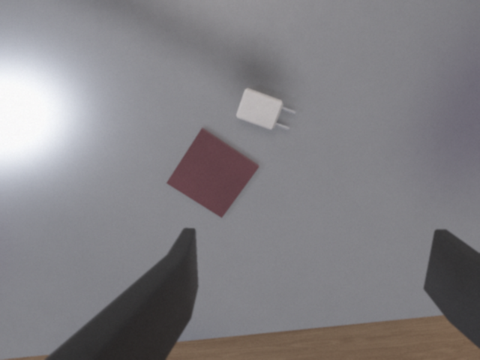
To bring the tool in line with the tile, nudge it left.
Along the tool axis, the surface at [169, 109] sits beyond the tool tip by 31.8 cm.
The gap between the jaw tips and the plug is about 29.8 cm.
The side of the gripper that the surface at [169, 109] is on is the left.
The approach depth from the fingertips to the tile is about 30.9 cm.
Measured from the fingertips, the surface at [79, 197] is 41.3 cm away.
